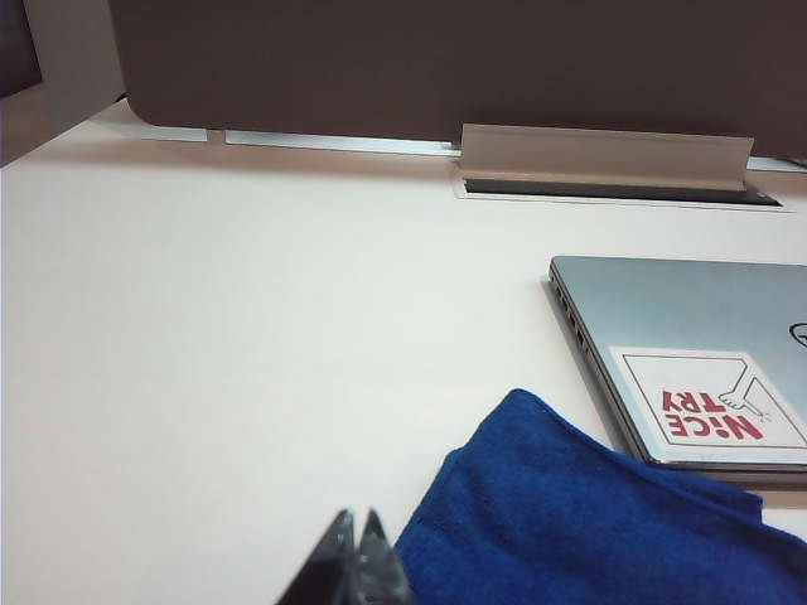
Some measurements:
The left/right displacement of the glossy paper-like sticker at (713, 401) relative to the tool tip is 18cm to the right.
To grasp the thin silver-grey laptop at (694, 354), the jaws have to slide right.
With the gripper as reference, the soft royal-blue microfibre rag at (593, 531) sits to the right.
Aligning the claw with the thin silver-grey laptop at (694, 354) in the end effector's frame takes 18cm to the right and 13cm down.
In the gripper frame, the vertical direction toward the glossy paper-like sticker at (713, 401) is down.
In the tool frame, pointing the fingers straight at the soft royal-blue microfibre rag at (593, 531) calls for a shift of 9cm to the right and 13cm down.
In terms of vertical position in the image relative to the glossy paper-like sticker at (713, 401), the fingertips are further down.
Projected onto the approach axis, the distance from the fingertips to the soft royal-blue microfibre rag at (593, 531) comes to 11cm.
